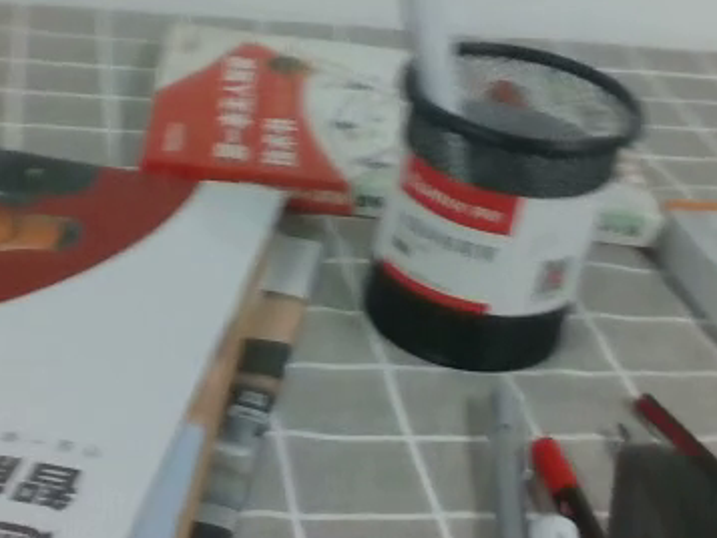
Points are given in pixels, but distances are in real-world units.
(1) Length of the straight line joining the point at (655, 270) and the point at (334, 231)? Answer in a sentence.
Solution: I'd say 14.6 cm.
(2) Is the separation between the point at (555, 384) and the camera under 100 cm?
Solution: yes
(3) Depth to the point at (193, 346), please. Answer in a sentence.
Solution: The depth is 43.1 cm.
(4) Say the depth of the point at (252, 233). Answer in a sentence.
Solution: The point at (252, 233) sits about 50.6 cm away.
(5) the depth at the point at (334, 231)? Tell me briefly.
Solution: 55.5 cm, roughly.
